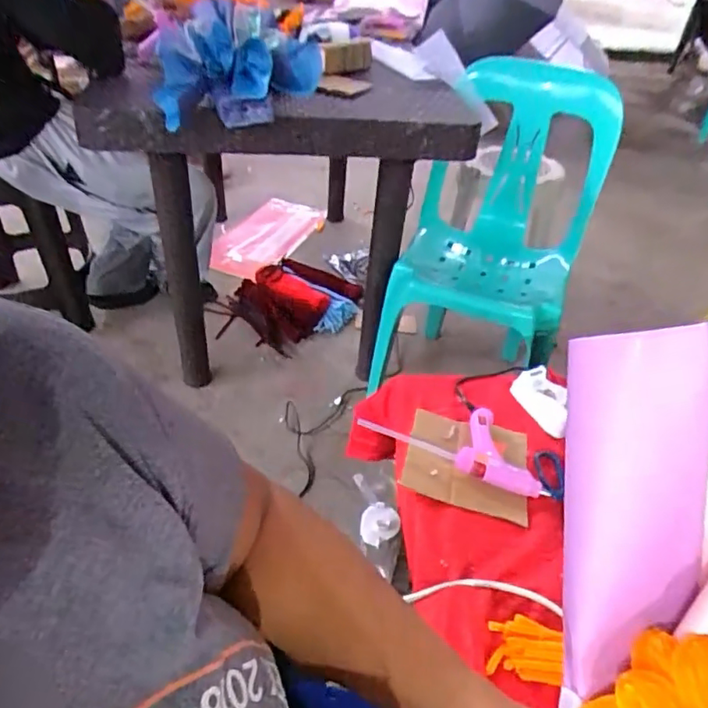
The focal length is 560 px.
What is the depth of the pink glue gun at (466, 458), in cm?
71.6
